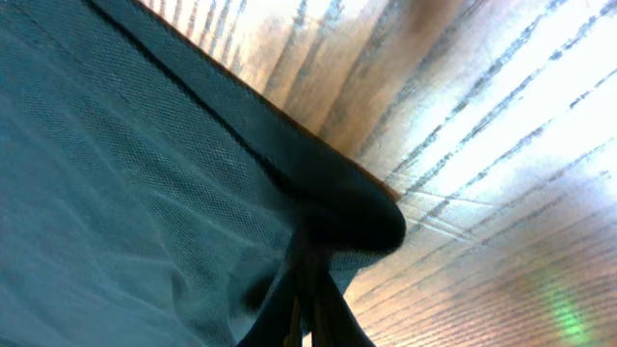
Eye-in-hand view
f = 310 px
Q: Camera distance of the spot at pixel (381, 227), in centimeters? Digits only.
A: 9.7
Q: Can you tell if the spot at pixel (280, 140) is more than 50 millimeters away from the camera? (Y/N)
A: Y
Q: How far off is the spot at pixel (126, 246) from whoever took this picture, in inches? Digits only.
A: 5.5
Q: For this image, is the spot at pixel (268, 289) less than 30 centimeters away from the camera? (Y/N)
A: Y
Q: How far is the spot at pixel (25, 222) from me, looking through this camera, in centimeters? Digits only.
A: 15.1
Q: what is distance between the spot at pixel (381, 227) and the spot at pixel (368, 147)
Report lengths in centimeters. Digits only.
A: 2.8
